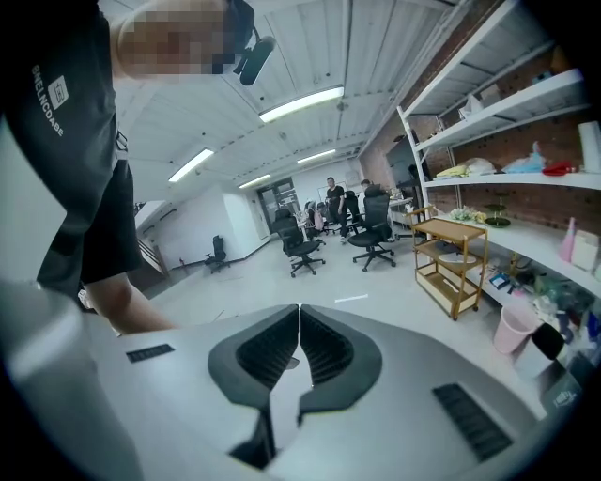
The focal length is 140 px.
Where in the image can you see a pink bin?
(514, 331)

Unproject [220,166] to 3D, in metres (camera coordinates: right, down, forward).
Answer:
(-2.154, -1.818, 3.196)

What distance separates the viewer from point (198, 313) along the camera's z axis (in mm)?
1853

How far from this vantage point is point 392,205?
2422 millimetres

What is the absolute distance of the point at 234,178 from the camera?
437.4 cm

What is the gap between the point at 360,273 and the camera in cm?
186.1

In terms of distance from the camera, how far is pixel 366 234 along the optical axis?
6.549ft

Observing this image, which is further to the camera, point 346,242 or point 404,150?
point 346,242

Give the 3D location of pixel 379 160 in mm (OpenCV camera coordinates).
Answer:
(2104, -2066, 3308)

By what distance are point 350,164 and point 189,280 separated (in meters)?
6.248

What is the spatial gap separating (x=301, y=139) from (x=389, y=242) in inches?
126.38

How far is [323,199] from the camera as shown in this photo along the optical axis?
4.817m

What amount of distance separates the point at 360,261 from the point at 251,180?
390.5 centimetres

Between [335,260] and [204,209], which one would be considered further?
[204,209]

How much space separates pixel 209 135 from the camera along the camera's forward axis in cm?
191.7

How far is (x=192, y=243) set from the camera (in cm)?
428.9

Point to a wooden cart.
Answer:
(451, 254)

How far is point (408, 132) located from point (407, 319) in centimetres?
193.1
